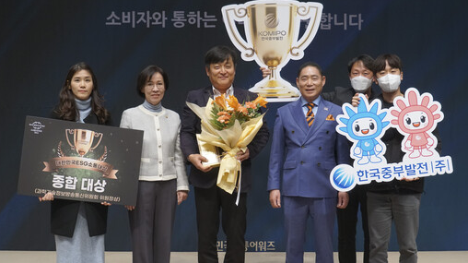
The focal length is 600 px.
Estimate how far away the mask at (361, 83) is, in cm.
429.0
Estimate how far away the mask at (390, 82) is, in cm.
390.0
